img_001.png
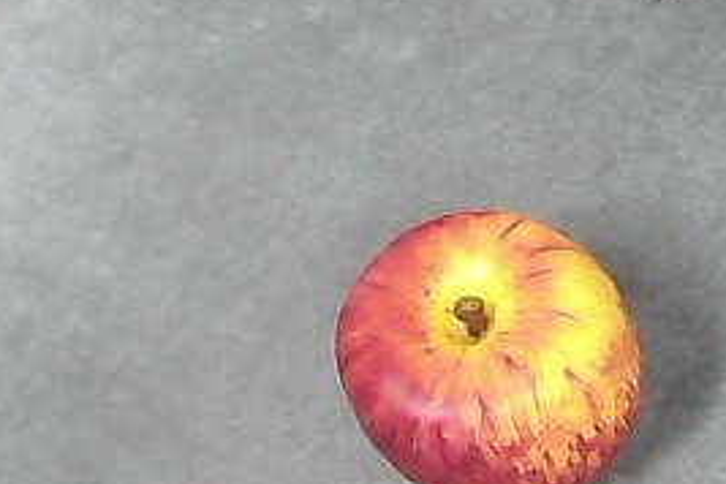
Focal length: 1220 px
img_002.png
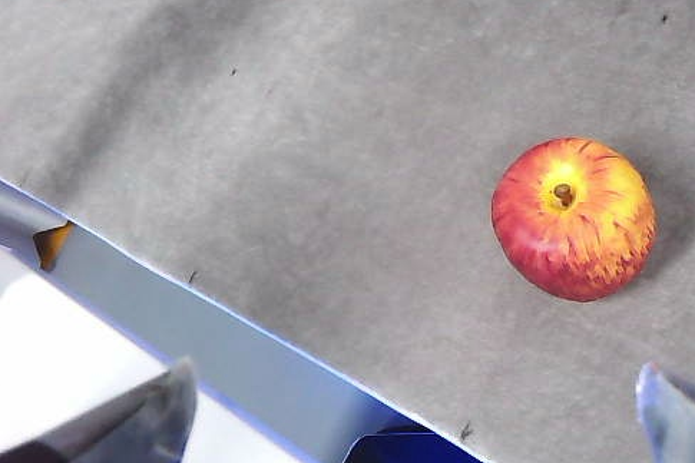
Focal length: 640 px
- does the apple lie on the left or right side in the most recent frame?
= right
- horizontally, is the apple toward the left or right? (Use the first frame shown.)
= right
